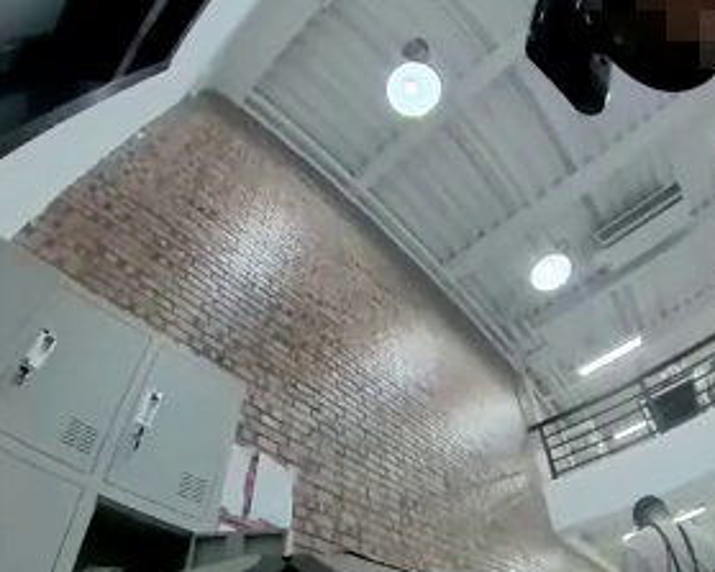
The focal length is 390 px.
Question: How far does pixel (577,224) lie from the point of view of this shot?
Answer: 500 centimeters

Question: Pixel (454,344) to pixel (577,224), how far?
Answer: 249 centimeters

Question: Give me the difference in range between pixel (160,368) and pixel (124,468), the first being farther.
Answer: 23 centimeters

